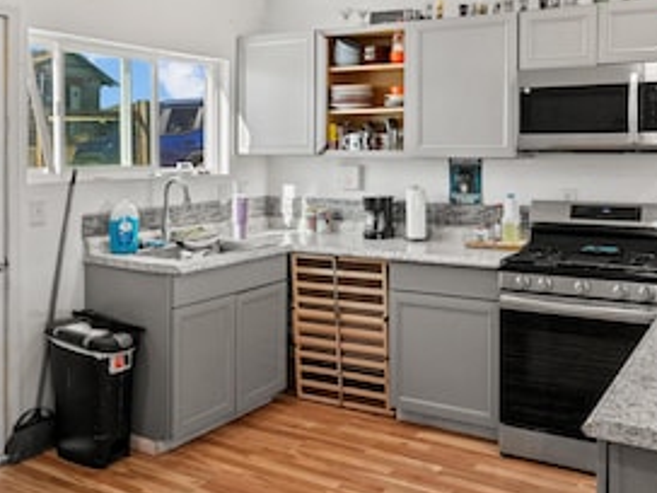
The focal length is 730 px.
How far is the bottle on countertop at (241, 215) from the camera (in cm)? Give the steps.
Opposite edges: (237, 182), (236, 241)
Actual span ≈ 36.4 cm
Apparent span = sqrt((237 - 236)^2 + (241 - 182)^2) = 59 px
Depth = focal length * actual span / apparent span = 730 * 36.4 / 59 = 450.4 cm
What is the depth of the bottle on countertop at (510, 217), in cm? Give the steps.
Opposite edges: (511, 193), (511, 246)
Actual span ≈ 29.5 cm
Apparent span = 246 - 193 = 53 px
Depth = focal length * actual span / apparent span = 730 * 29.5 / 53 = 406.3 cm
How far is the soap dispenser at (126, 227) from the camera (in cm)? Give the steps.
Opposite edges: (123, 200), (124, 254)
Actual span ≈ 28.0 cm
Apparent span = sqrt((124 - 123)^2 + (254 - 200)^2) = 54 px
Depth = focal length * actual span / apparent span = 730 * 28.0 / 54 = 378.5 cm
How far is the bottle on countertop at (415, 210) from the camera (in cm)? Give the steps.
Opposite edges: (416, 185), (417, 242)
Actual span ≈ 33.1 cm
Apparent span = sqrt((417 - 416)^2 + (242 - 185)^2) = 57 px
Depth = focal length * actual span / apparent span = 730 * 33.1 / 57 = 423.9 cm
